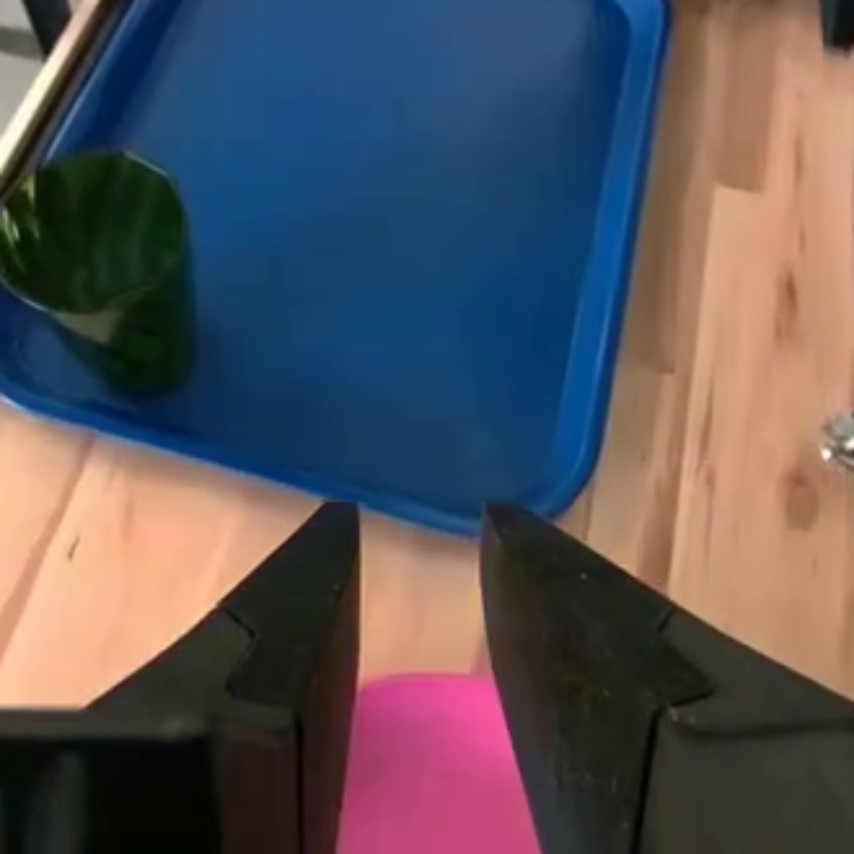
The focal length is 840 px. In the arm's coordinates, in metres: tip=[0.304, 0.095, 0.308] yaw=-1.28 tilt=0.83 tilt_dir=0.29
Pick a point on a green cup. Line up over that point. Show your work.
Green cup: pixel (91, 249)
Where the gripper would land: (385, 750)
Error right in the picture ≈ -0.143 m
Error up in the picture ≈ 0.227 m
Picture right, in the arm's axes = (cos(yaw), sin(yaw)) = (cos(-1.28), sin(-1.28)) = (0.287, -0.958)
Picture up, in the arm's axes = (-sin(yaw), cos(yaw)) = (0.958, 0.287)
Move = error right × picture right + error up × picture up = -0.143 × (0.287, -0.958) + 0.227 × (0.958, 0.287) = (0.176, 0.202) m
Goal = tip + move = (0.304, 0.095) + (0.176, 0.202) = (0.480, 0.297) m
Length of the move = √(0.176² + 0.202²) = 0.268 m
Lined up before moving (within 0.02 m)? 0.268 ≥ 0.02, so no
